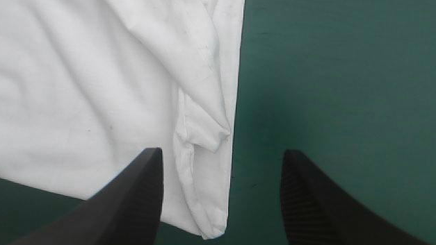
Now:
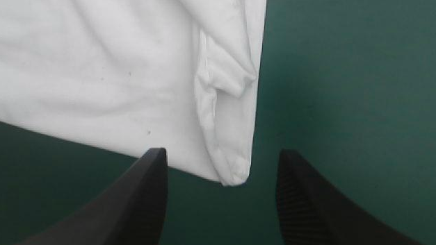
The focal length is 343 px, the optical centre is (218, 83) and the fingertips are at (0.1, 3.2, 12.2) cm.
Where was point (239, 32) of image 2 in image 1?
[214, 91]
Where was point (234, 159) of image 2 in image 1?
[212, 211]
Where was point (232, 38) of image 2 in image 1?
[208, 96]
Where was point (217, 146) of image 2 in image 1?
[196, 200]
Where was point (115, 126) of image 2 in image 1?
[100, 178]
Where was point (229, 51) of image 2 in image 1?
[205, 108]
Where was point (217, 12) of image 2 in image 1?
[193, 72]
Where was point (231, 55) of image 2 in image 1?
[207, 112]
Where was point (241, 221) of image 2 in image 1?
out of view
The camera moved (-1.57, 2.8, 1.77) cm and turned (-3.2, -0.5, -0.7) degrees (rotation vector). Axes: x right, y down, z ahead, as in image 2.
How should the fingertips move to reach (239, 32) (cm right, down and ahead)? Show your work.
In image 1: (214, 91)
Lens distortion: small
Corrected for the turn = (214, 91) rotated by (3.2, 0.5, 0.7) degrees = (217, 72)
Disparity in y = 72 - 32 = 40 px
Pixels from centre = 72 - 83 = -11 px
Depth = (focal length * move down - pixels from centre * move ahead) / disparity = (343 * 2.8 - (-11) * 1.77) / 40 = (960.4 - (-19.47)) / 40 = 979.87 / 40 = 24.5 cm
Right of the camera = (x - centre x) * depth / focal length = (239 - 218) * 24.5 / 343 = 1.5 cm
Down from the camera = (y - centre y) * depth / focal length = (32 - 83) * 24.5 / 343 = -3.6 cm
From the fingertips = (right, down, depth) - fingertips = (1.5, -3.6, 24.5) - (0.1, 3.2, 12.2) = (1.4, -6.8, 12.3) cm
Between the fingers? no
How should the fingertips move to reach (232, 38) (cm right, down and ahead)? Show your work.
In image 1: (208, 96)
Lens distortion: small
Corrected for the turn = (208, 96) rotated by (3.2, 0.5, 0.7) degrees = (211, 77)
Disparity in y = 77 - 38 = 39 px
Pixels from centre = 77 - 83 = -6 px
Depth = (focal length * move down - pixels from centre * move ahead) / disparity = (343 * 2.8 - (-6) * 1.77) / 39 = (960.4 - (-10.62)) / 39 = 971.02 / 39 = 24.9 cm
Right of the camera = (x - centre x) * depth / focal length = (232 - 218) * 24.9 / 343 = 1.0 cm
Down from the camera = (y - centre y) * depth / focal length = (38 - 83) * 24.9 / 343 = -3.3 cm
From the fingertips = (right, down, depth) - fingertips = (1.0, -3.3, 24.9) - (0.1, 3.2, 12.2) = (0.9, -6.5, 12.7) cm
Between the fingers? no
